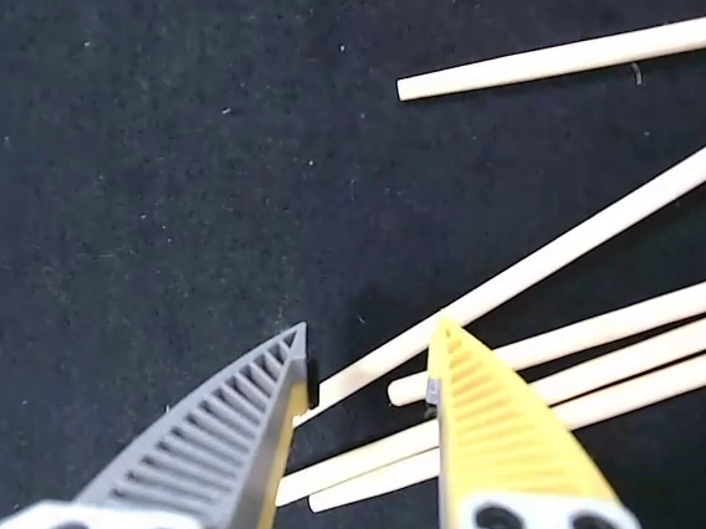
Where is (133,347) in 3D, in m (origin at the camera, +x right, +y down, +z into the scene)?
(-0.055, 0.021, 0.142)

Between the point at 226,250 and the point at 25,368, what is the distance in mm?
63

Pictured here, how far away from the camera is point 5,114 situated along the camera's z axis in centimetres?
14.6

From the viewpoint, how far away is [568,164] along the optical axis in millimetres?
125

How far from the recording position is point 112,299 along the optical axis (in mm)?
142

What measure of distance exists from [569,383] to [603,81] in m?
0.07

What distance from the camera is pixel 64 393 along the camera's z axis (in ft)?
0.47

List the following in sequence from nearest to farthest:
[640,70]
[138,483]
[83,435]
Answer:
[138,483] → [640,70] → [83,435]

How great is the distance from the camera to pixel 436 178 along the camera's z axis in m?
0.13

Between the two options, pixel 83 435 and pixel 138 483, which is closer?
pixel 138 483

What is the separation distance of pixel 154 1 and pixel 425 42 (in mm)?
68

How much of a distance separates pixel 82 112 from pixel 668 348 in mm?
148

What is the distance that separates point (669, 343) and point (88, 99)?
14.7 centimetres

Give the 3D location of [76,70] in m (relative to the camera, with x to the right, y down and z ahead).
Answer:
(-0.071, -0.050, 0.143)

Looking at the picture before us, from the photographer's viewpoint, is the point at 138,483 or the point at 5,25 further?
the point at 5,25

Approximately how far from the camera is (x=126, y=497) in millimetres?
80

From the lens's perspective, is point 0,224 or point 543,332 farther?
point 0,224

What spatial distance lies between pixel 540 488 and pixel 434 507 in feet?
0.18

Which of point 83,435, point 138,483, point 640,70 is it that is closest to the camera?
point 138,483

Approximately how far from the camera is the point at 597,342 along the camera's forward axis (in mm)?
124

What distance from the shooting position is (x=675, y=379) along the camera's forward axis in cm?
12.0

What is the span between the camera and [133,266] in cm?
14.1

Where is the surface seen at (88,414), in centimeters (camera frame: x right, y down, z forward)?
(-6.7, 3.8, 14.4)
